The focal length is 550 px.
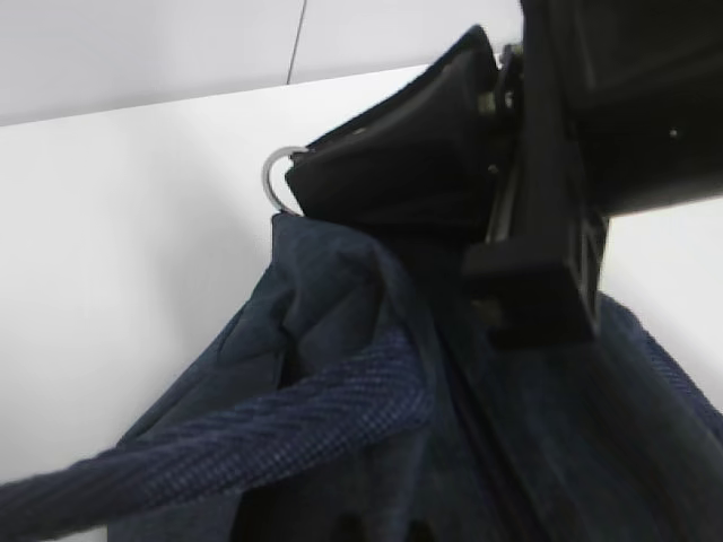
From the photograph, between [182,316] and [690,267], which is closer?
[182,316]

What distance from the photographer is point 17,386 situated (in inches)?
10.80

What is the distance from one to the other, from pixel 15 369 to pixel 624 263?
0.444 metres

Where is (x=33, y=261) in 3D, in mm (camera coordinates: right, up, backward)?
(-183, -3, -310)

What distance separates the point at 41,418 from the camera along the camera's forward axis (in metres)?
0.269

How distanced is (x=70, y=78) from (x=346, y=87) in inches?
8.07

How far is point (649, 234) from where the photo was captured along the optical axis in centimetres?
50.4

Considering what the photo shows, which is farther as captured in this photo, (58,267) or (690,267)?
(690,267)

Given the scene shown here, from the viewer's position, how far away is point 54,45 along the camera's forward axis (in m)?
0.351

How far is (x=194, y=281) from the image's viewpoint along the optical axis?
332 millimetres

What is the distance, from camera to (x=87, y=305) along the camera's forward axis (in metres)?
0.306

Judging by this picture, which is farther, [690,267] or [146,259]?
[690,267]

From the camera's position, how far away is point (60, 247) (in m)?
0.318

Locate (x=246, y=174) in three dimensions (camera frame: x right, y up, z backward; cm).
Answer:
(-8.3, 5.7, -39.1)

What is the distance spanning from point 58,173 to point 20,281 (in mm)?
79

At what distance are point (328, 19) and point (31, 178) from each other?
25.1cm

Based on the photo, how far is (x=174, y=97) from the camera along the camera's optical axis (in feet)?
1.407

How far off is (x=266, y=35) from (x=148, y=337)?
25.6cm

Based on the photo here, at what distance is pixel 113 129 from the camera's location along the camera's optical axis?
37.4cm

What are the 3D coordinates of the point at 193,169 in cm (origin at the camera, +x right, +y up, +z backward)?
(-11.7, 5.9, -38.0)

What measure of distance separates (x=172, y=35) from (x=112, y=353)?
231mm
